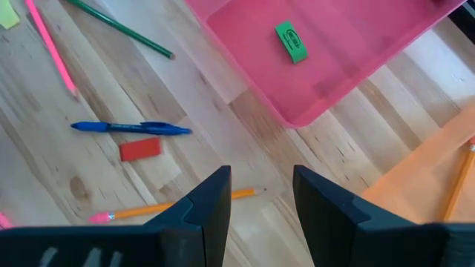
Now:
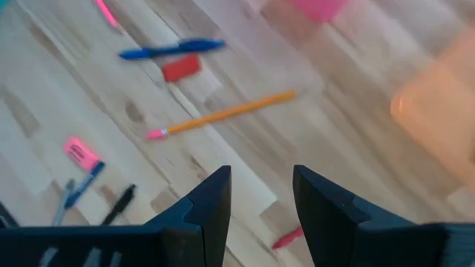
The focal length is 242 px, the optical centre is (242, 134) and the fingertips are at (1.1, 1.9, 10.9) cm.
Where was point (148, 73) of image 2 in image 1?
[103, 148]
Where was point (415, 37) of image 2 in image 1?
[368, 153]
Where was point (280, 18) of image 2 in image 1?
[249, 115]
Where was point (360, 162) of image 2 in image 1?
out of view
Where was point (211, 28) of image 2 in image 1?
[178, 114]
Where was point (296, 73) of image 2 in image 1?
[257, 170]
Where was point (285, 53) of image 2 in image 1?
[249, 148]
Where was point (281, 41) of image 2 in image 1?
[247, 137]
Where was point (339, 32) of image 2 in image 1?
[302, 138]
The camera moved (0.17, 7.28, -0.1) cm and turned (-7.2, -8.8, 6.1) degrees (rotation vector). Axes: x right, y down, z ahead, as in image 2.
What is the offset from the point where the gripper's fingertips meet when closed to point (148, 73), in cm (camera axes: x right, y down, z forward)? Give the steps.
Match in image 1: (103, 148)
Lens distortion: small
With the camera's turn undone = (103, 148) rotated by (7.2, 8.8, -6.1) degrees = (150, 129)
Disparity in y = 129 - 73 = 56 px
Pixels from centre = 129 - 134 = -5 px
Depth = (focal length * move down - pixels from centre * move ahead) / disparity = (242 * 7.28 - (-5) * (-0.1)) / 56 = (1761.76 - 0.5) / 56 = 1761.26 / 56 = 31.5 cm
Right of the camera ~ -12.3 cm
Down from the camera ~ -8.1 cm
Offset = (right, down, depth) - fingertips = (-12.3, -8.1, 31.5) - (1.1, 1.9, 10.9) = (-13.4, -10.0, 20.6) cm
Is that point where the fingertips would close? no
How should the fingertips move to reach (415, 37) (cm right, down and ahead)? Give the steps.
Match in image 1: (368, 153)
Lens distortion: small
With the camera's turn undone = (368, 153) rotated by (7.2, 8.8, -6.1) degrees = (420, 106)
Disparity in y = 106 - 37 = 69 px
Pixels from centre = 106 - 134 = -28 px
Depth = (focal length * move down - pixels from centre * move ahead) / disparity = (242 * 7.28 - (-28) * (-0.1)) / 69 = (1761.76 - 2.8) / 69 = 1758.96 / 69 = 25.5 cm
Right of the camera ~ 18.5 cm
Down from the camera ~ -10.4 cm
Offset = (right, down, depth) - fingertips = (18.5, -10.4, 25.5) - (1.1, 1.9, 10.9) = (17.4, -12.3, 14.6) cm
Is that point where the fingertips would close? no
